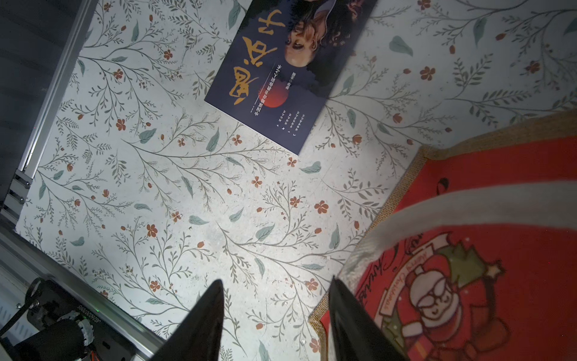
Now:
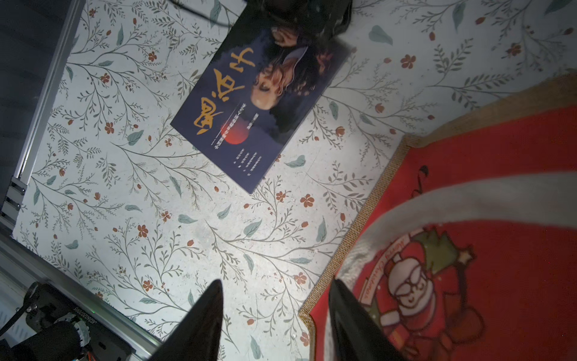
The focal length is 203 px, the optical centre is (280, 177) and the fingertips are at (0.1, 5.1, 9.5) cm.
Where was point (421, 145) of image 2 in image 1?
[440, 157]
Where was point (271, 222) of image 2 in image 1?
[284, 227]
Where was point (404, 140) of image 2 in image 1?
[422, 151]
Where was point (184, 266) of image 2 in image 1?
[193, 268]
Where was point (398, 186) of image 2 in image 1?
[414, 197]
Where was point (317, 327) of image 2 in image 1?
[327, 333]
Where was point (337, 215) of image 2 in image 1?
[350, 222]
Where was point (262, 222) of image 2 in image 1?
[274, 226]
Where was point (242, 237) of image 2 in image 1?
[253, 241]
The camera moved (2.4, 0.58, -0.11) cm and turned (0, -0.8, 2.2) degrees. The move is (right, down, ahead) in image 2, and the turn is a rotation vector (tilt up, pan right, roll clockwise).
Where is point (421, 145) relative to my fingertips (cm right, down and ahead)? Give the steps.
Same point in image 1: (440, 157)
Lens distortion: small
Without the rotation = (440, 157) rotated by (0, 0.8, -2.2) degrees = (444, 151)
Parallax in x = 444 − 421 = 23 px
Pixels from centre = 444 − 280 = 164 px
Depth = (focal length × move right − pixels from centre × move ahead) ÷ parallax = (203 × 2.4 − 164 × (-0.11)) ÷ 23 = (487.2 − (-18.04)) ÷ 23 = 505.24 ÷ 23 = 22.0 cm
Right of the camera ≈ 15.4 cm
Down from the camera ≈ -3.3 cm
Offset = (right, down, depth) − fingertips = (15.4, -3.3, 22.0) − (0.1, 5.1, 9.5) = (15.3, -8.4, 12.5) cm
Is that point where the fingertips would close? no
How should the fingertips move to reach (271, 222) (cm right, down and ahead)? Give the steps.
Same point in image 1: (284, 227)
Lens distortion: small
Without the rotation = (284, 227) rotated by (0, 0.8, -2.2) degrees = (289, 227)
Parallax in x = 289 − 271 = 18 px
Pixels from centre = 289 − 280 = 9 px
Depth = (focal length × move right − pixels from centre × move ahead) ÷ parallax = (203 × 2.4 − 9 × (-0.11)) ÷ 18 = (487.2 − (-0.99)) ÷ 18 = 488.19 ÷ 18 = 27.1 cm
Right of the camera ≈ -1.2 cm
Down from the camera ≈ 5.6 cm
Offset = (right, down, depth) − fingertips = (-1.2, 5.6, 27.1) − (0.1, 5.1, 9.5) = (-1.3, 0.5, 17.6) cm
Is that point where the fingertips would close? no
